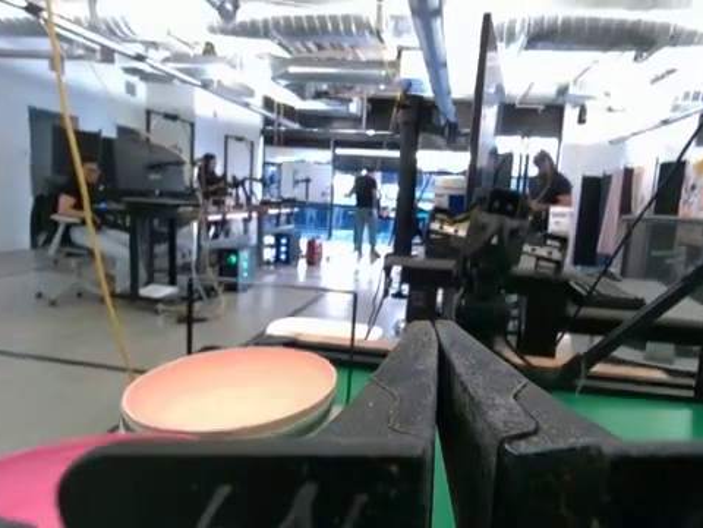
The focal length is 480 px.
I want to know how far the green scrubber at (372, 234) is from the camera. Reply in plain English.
I'd need a view that shows the green scrubber, and this one doesn't.

